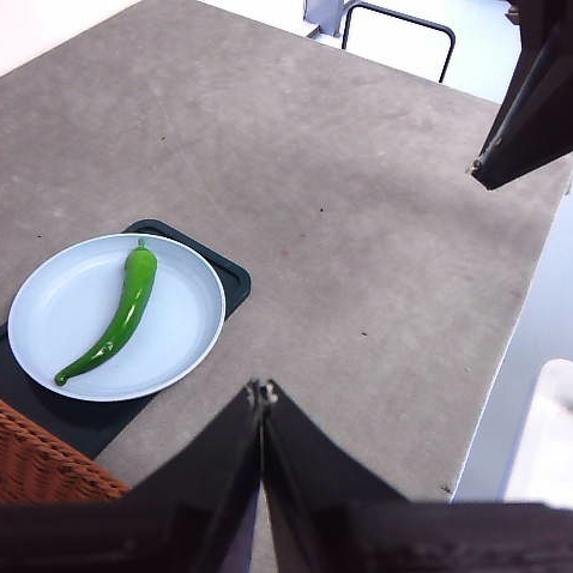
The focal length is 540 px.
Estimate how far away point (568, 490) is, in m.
0.457
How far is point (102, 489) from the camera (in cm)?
37.9
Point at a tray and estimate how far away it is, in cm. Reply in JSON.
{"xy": [86, 424], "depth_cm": 47.1}
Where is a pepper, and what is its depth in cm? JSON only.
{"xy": [142, 263], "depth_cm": 56.8}
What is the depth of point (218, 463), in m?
0.090
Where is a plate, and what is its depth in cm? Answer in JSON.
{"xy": [65, 305], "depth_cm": 55.2}
